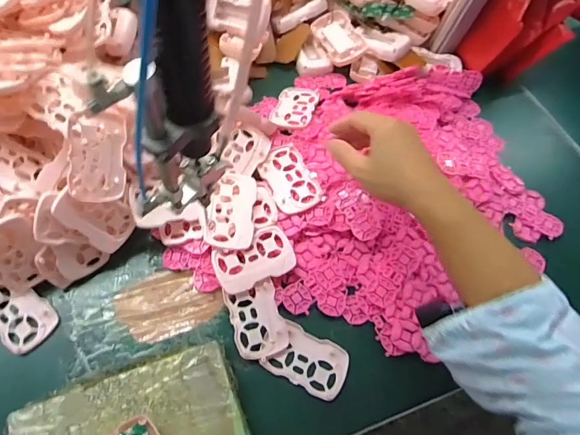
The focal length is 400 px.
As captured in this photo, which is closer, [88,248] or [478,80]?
[88,248]

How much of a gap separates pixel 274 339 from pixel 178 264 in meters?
0.14

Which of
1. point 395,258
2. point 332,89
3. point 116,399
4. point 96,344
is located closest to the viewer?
point 116,399

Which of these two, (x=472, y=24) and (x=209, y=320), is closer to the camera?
(x=209, y=320)

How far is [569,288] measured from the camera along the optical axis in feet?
1.86

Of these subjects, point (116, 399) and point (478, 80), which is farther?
point (478, 80)

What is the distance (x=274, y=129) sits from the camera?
0.52 metres

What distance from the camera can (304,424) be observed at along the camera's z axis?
404mm

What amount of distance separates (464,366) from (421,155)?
0.18 metres

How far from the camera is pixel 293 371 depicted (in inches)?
16.51

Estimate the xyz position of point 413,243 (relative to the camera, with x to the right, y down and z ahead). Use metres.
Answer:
(0.137, 0.030, 0.489)

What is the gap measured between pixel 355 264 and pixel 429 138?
19.4 centimetres

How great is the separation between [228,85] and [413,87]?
0.25 meters

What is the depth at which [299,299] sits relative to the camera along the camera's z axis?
0.45m

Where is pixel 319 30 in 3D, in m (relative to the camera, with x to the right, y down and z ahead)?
(0.041, -0.283, 0.620)

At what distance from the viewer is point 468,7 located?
595 mm

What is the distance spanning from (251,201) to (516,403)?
292 millimetres

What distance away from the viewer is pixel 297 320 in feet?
1.47

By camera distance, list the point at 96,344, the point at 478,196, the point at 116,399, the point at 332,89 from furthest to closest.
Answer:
the point at 332,89 → the point at 478,196 → the point at 96,344 → the point at 116,399

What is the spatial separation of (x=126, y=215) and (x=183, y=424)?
21.8 centimetres

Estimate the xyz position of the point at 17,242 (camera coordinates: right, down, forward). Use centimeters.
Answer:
(-27.2, 2.6, 36.7)

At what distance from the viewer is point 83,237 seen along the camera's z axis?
392 millimetres

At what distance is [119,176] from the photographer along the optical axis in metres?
0.38
